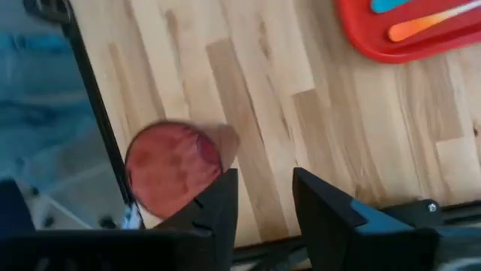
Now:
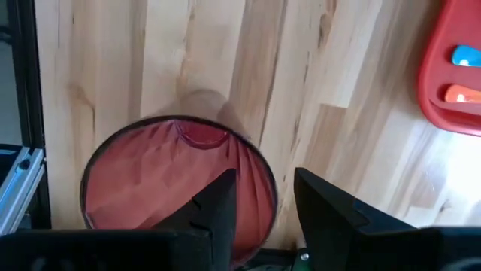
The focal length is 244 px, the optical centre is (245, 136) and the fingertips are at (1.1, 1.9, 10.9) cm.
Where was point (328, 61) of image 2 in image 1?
[280, 61]
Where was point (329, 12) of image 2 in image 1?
[262, 34]
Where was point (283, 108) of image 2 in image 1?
[267, 111]
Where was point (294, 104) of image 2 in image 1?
[273, 104]
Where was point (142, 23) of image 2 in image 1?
[158, 96]
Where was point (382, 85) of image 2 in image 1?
[332, 59]
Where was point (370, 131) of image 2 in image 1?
[346, 96]
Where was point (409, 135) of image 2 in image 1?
[384, 83]
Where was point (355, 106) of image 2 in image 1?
[320, 84]
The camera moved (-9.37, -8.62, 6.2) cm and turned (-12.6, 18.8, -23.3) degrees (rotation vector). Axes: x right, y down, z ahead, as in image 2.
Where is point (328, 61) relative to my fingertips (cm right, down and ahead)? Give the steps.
In image 1: (280, 61)
Lens distortion: small
Without the rotation = (280, 61) rotated by (12.6, -18.8, 23.3) degrees = (241, 5)
Parallax in x = 241 - 328 = -87 px
Pixels from centre = 241 - 245 = -4 px
Depth = (focal length * move right - pixels from centre * move ahead) / parallax = (244 * (-9.37) - (-4) * 6.2) / (-87) = (-2286.28 - (-24.8)) / (-87) = -2261.48 / (-87) = 26.0 cm
Right of the camera = (x - centre x) * depth / focal length = (328 - 245) * 26.0 / 244 = 8.8 cm
Down from the camera = (y - centre y) * depth / focal length = (61 - 136) * 26.0 / 244 = -8.0 cm
From the fingertips = (right, down, depth) - fingertips = (8.8, -8.0, 26.0) - (1.1, 1.9, 10.9) = (7.7, -9.9, 15.1) cm
Is that point where the fingertips would close? no
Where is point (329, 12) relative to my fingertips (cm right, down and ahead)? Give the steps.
In image 1: (262, 34)
Lens distortion: small
Without the rotation = (262, 34) rotated by (12.6, -18.8, 23.3) degrees = (236, -35)
Parallax in x = 236 - 329 = -93 px
Pixels from centre = 236 - 245 = -9 px
Depth = (focal length * move right - pixels from centre * move ahead) / parallax = (244 * (-9.37) - (-9) * 6.2) / (-93) = (-2286.28 - (-55.8)) / (-93) = -2230.48 / (-93) = 24.0 cm
Right of the camera ≈ 8.4 cm
Down from the camera ≈ -12.3 cm
From the fingertips = (right, down, depth) - fingertips = (8.4, -12.3, 24.0) - (1.1, 1.9, 10.9) = (7.3, -14.2, 13.1) cm
Is that point where the fingertips would close? no
